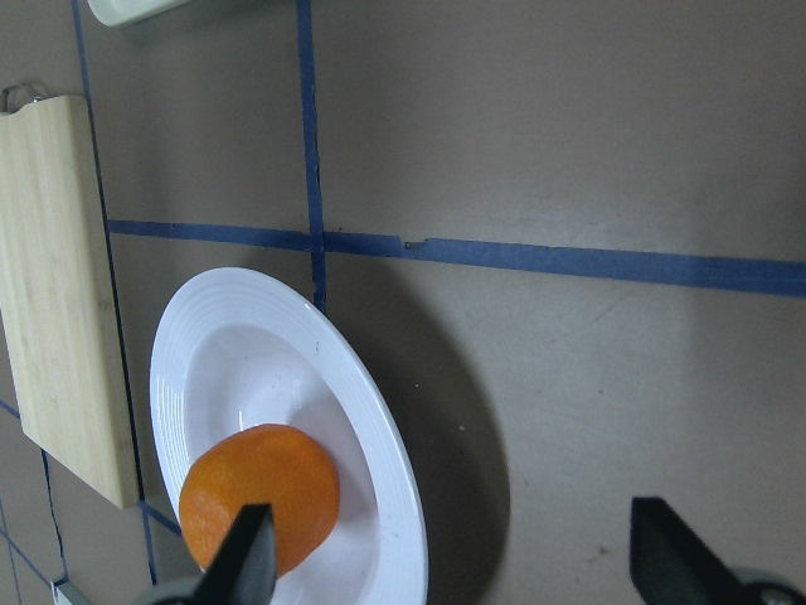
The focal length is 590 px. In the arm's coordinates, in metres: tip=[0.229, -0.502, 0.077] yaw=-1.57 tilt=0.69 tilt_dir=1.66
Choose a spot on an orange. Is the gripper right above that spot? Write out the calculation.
Orange: pixel (270, 463)
Where the gripper would land: (571, 424)
Offset right in the image ≈ -0.130 m
Offset up in the image ≈ -0.035 m
Image right, in the arm's axes = (cos(yaw), sin(yaw)) = (cos(-1.57), sin(-1.57)) = (0.001, -1.000)
Image up, in the arm's axes = (-sin(yaw), cos(yaw)) = (1.000, 0.001)
Move = offset right * image right + offset up * image up = -0.130 * (0.001, -1.000) + (-0.035) * (1.000, 0.001) = (-0.035, 0.130) m
Goal = tip + move = (0.229, -0.502) + (-0.035, 0.130) = (0.194, -0.372) m
Distance to move = sqrt((-0.035)^2 + 0.130^2) = 0.135 m
Lined up (within 0.02 m)? 0.135 >= 0.02, so no
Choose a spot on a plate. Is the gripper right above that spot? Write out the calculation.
Plate: pixel (247, 356)
Where the gripper would land: (571, 424)
Offset right in the image ≈ -0.179 m
Offset up in the image ≈ 0.003 m
Image right, in the arm's axes = (cos(yaw), sin(yaw)) = (cos(-1.57), sin(-1.57)) = (0.001, -1.000)
Image up, in the arm's axes = (-sin(yaw), cos(yaw)) = (1.000, 0.001)
Move = offset right * image right + offset up * image up = -0.179 * (0.001, -1.000) + 0.003 * (1.000, 0.001) = (0.003, 0.179) m
Goal = tip + move = (0.229, -0.502) + (0.003, 0.179) = (0.232, -0.323) m
Distance to move = sqrt(0.003^2 + 0.179^2) = 0.179 m
Lined up (within 0.02 m)? 0.179 >= 0.02, so no
